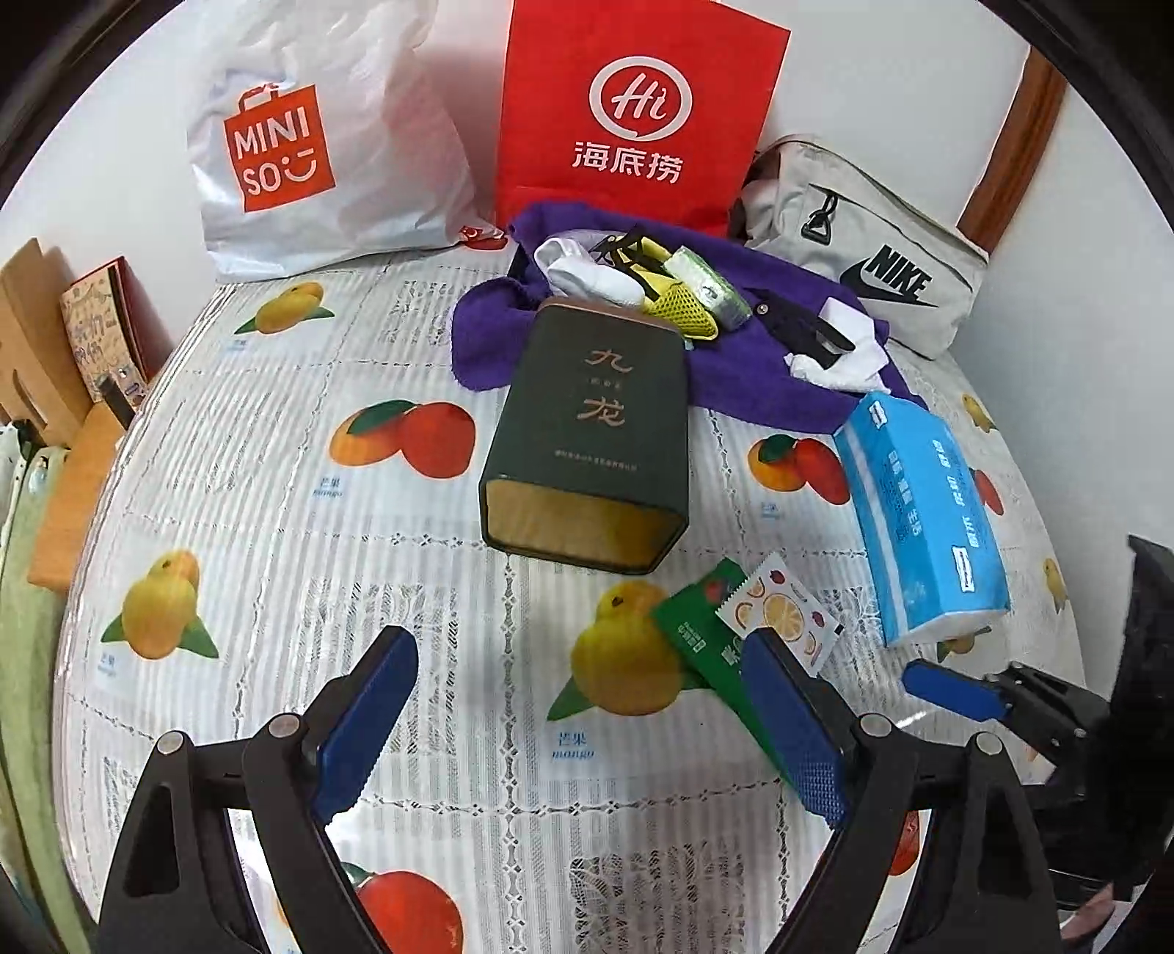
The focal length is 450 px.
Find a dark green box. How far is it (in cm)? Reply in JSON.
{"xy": [585, 478], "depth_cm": 16.3}
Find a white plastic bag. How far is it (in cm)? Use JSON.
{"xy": [365, 183], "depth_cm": 23.6}
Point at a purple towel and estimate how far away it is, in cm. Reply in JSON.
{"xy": [739, 376], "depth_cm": 25.6}
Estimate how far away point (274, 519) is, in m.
0.196
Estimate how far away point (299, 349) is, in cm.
25.6
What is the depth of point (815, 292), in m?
0.379
